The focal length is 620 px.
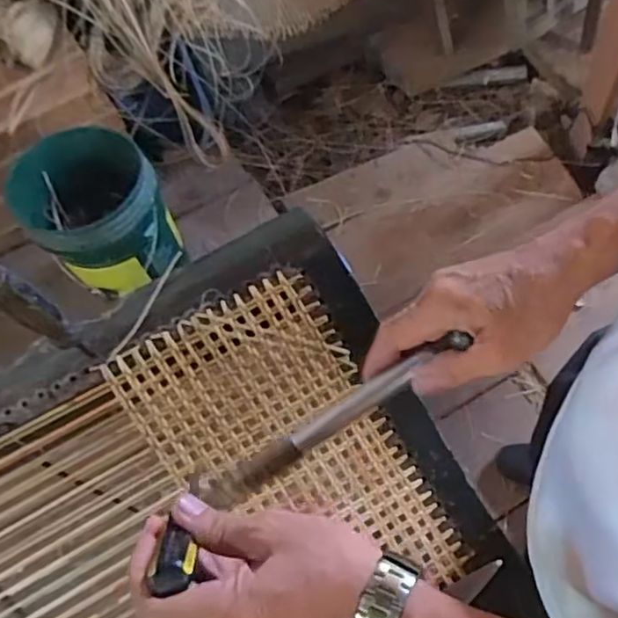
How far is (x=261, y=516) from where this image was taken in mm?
348

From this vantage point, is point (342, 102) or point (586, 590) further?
point (342, 102)

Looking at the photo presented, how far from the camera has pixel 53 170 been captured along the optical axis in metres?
1.542

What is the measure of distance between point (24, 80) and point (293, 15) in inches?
24.35

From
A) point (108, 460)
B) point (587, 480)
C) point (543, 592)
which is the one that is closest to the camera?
point (587, 480)

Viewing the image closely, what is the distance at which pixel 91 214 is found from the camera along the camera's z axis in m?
1.611

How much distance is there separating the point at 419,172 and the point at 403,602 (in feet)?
4.900

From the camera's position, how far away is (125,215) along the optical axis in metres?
1.399

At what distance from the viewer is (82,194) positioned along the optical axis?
1.593 meters

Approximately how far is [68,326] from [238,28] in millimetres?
1277

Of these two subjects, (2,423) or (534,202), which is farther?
(534,202)

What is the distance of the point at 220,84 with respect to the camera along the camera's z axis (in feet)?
5.605

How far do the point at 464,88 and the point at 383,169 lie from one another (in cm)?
40.9

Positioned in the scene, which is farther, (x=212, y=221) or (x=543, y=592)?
(x=212, y=221)

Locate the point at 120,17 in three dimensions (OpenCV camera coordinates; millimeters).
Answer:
(-400, -639, 1585)

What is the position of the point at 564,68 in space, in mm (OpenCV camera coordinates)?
(725, -673, 1743)

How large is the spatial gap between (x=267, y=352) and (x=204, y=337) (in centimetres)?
5.0

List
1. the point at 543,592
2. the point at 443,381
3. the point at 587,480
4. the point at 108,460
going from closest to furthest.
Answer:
the point at 587,480, the point at 443,381, the point at 543,592, the point at 108,460

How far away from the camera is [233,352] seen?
1.680 feet

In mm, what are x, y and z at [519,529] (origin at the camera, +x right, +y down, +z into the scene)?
(436, 459, 1195)

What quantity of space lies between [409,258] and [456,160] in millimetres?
339

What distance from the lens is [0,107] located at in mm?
1610

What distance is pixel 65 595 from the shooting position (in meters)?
0.487
